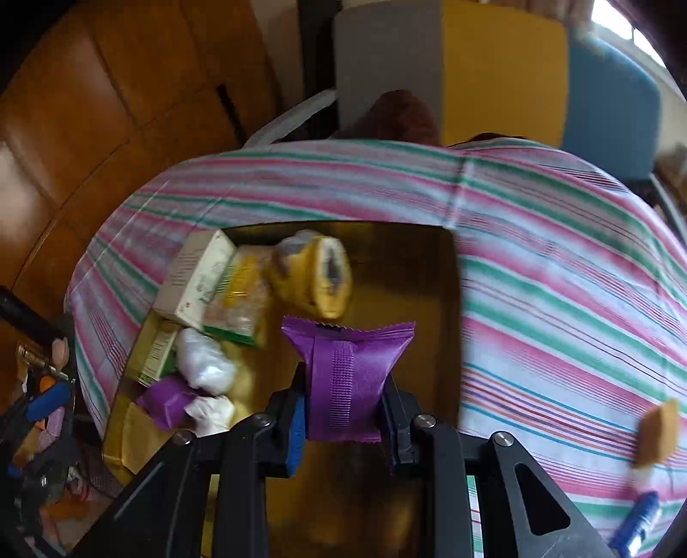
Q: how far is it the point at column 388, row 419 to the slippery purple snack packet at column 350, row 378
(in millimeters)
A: The distance is about 23mm.
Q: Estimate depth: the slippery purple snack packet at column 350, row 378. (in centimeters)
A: 9.9cm from the camera.
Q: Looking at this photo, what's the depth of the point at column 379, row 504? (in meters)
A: About 0.146m.
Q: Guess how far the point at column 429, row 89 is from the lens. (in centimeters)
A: Maybe 58.1cm.
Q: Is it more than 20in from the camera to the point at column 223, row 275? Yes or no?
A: No
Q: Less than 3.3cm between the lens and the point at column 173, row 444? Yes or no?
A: No
